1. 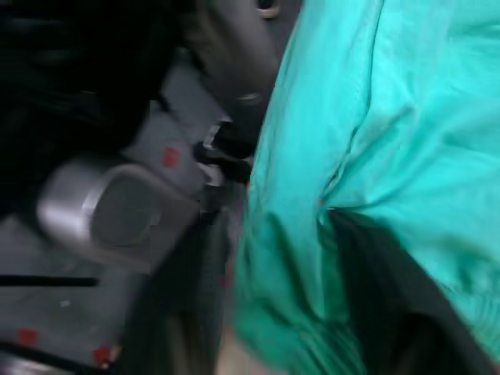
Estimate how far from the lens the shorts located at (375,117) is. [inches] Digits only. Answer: 3.9
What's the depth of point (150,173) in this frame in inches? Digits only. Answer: 11.4
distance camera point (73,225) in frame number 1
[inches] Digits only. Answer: 9.4
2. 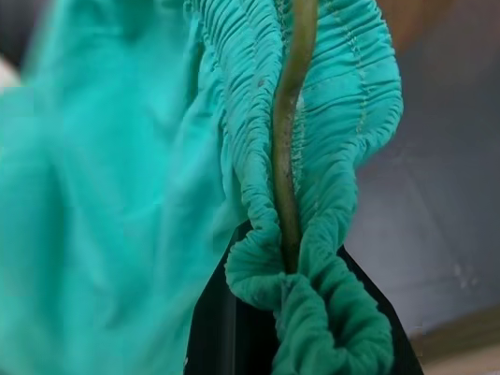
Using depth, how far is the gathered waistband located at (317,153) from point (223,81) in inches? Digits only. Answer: 1.5
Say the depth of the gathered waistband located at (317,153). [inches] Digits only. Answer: 3.1
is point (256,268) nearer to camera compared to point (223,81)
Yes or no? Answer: yes
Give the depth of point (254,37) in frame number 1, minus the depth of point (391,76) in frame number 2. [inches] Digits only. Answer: 10.7
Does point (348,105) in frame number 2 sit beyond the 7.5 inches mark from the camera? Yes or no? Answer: no
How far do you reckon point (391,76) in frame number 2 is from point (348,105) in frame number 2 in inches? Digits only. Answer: 0.5
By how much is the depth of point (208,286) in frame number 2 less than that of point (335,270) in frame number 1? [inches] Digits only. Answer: 1.2
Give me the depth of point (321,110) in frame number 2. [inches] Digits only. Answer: 3.4
